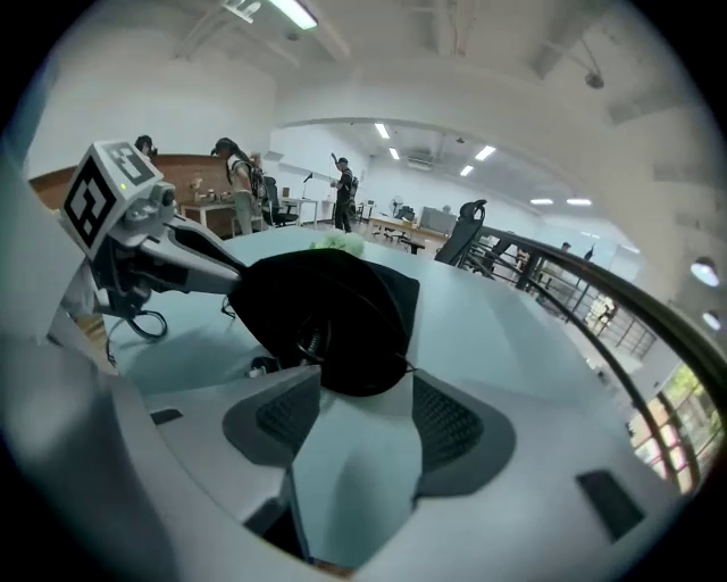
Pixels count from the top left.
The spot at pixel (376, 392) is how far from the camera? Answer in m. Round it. 0.17 m, roughly.
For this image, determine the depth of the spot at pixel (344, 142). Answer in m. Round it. About 4.20 m from the camera.
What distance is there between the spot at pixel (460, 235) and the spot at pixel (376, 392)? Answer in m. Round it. Estimated: 1.31 m.
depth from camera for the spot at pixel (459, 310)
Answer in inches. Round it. I'd say 14 in.
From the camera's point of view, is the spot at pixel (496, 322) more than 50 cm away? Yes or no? No
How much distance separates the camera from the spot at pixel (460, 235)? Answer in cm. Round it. Approximately 116 cm.
